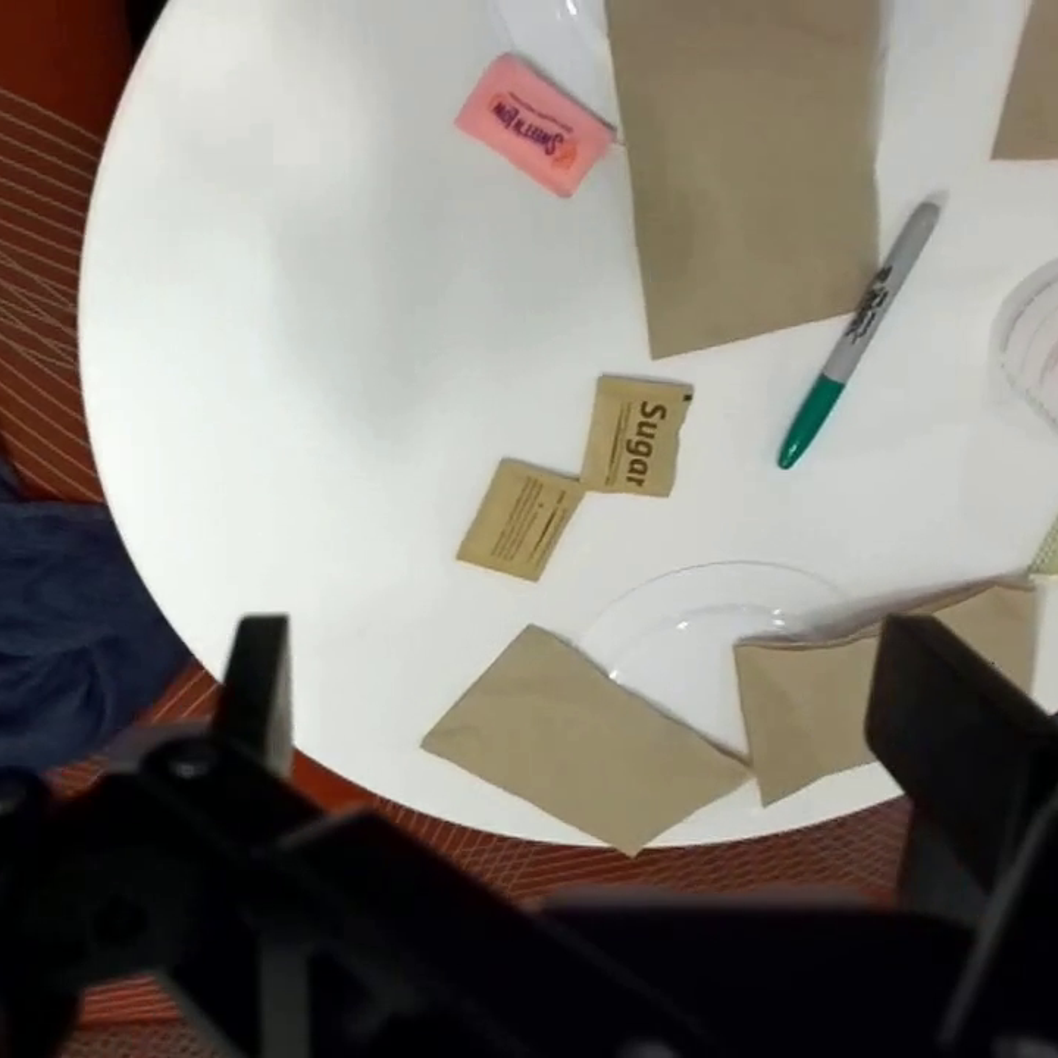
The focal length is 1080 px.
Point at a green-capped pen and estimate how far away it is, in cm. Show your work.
Position in the image: (913, 237)
Opposite edges: (782, 468), (934, 198)
Apparent span = √((934 - 782)² + (468 - 198)²) = 310 px
Real span ≈ 13.7 cm
Distance = focal length · real span / apparent span = 1080 · 13.7 / 310 = 47.7 cm
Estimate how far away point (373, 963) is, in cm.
8.2
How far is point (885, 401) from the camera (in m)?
0.526
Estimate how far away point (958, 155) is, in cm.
46.8
